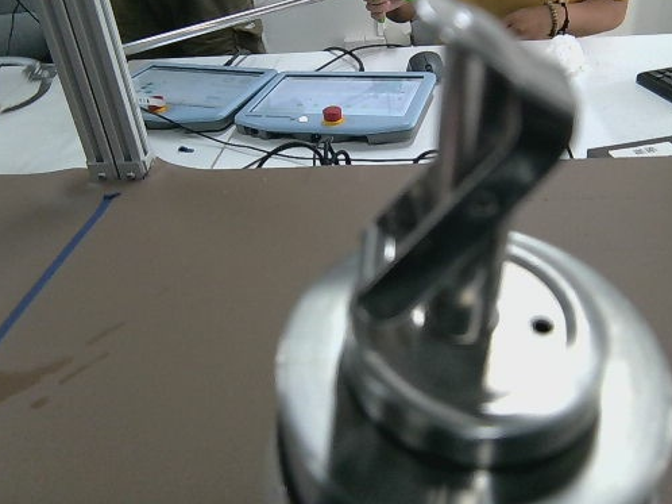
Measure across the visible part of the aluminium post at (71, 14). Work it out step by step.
True size ≈ 6.7 cm
Opposite edges: (42, 24), (109, 2)
Apparent size = √((109 − 42)² + (24 − 2)²) = 71 px
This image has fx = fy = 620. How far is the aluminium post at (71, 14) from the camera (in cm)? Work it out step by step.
Depth = focal length × true size ÷ apparent size = 620 × 6.7 ÷ 71 = 58.5 cm
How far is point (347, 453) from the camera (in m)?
0.151
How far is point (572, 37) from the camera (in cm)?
126.2
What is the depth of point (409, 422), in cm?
14.8
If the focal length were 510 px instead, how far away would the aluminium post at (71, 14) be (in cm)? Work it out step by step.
Depth = focal length × true size ÷ apparent size = 510 × 6.7 ÷ 71 = 48.1 cm
